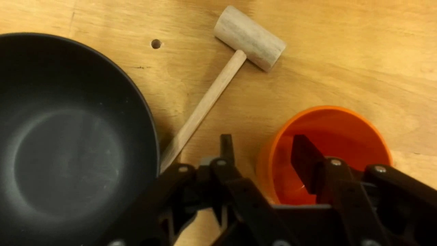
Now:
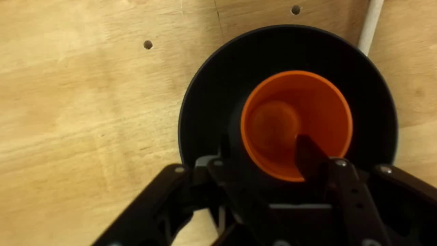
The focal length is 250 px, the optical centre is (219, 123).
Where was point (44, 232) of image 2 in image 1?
out of view
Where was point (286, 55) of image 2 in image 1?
[97, 80]
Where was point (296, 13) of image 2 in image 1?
[155, 47]
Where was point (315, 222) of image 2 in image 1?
on the gripper
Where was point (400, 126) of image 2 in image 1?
hidden
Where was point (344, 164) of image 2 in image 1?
on the gripper
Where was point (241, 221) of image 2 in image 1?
on the gripper
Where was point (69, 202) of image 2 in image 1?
out of view
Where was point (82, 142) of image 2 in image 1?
out of view
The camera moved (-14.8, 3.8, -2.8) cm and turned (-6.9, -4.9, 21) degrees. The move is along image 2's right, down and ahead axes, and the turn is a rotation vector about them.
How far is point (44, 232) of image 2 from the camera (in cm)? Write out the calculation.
Match in image 1: out of view, so can't triangulate
Depth by eye ≈ 27.5 cm
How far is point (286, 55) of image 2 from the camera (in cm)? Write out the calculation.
Match in image 1: (97, 80)
Lens distortion: small
Corrected for the turn = (97, 80) rotated by (6.9, 4.9, -21) degrees = (108, 94)
Parallax in x = 108 - 286 = -178 px
Pixels from centre = 108 - 219 = -111 px
Depth = (focal length · move right - pixels from centre · move ahead) / parallax = (250 · (-14.8) - (-111) · (-2.8)) / (-178) = (-3700 - 310.8) / (-178) = -4010.8 / (-178) = 22.5 cm
